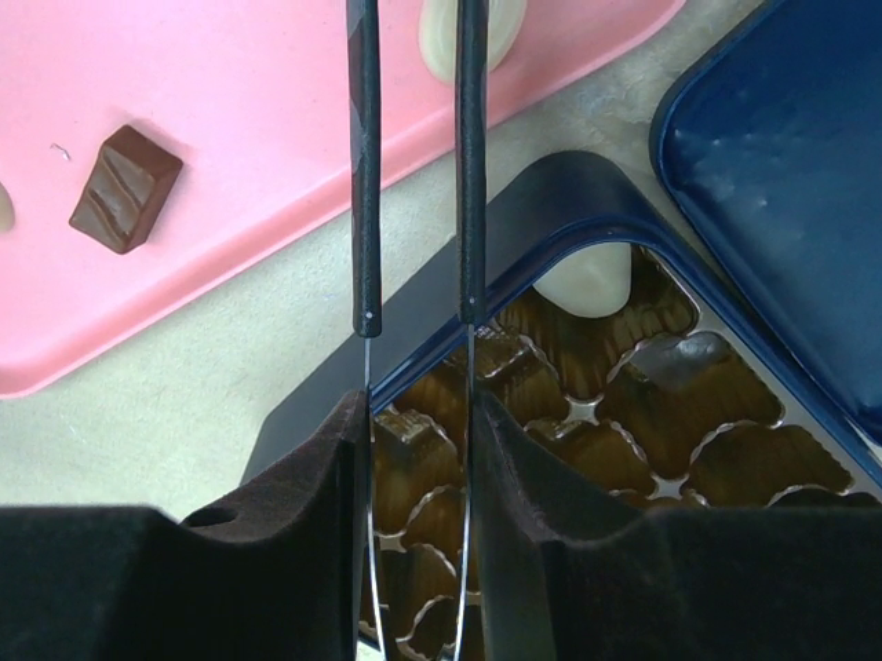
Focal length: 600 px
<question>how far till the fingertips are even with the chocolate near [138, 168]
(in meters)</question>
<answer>around 0.068 m</answer>
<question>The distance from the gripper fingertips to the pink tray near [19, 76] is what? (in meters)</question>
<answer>around 0.153 m</answer>
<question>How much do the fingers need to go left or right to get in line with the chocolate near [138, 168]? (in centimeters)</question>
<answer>8.4 cm to the left</answer>
